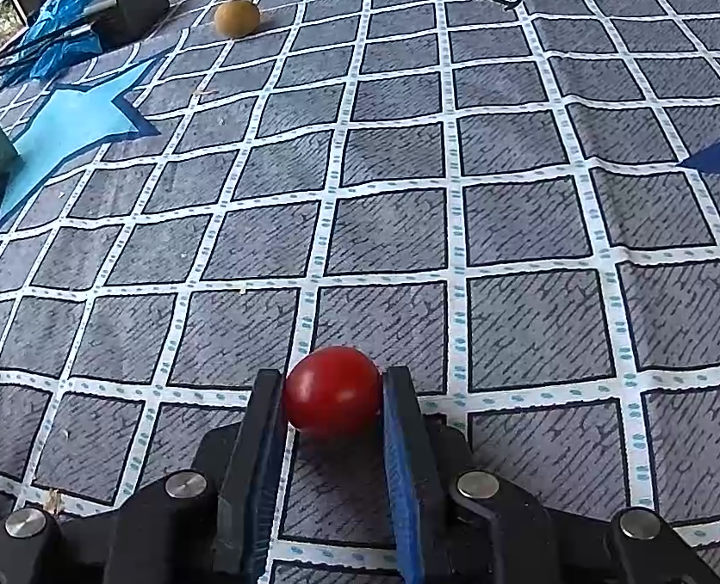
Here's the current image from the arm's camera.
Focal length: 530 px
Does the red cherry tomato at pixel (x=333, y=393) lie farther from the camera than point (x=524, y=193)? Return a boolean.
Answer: false
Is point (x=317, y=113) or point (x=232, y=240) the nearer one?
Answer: point (x=232, y=240)
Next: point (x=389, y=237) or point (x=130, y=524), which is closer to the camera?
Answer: point (x=130, y=524)
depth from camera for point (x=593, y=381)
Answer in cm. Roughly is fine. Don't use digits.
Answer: twelve centimetres
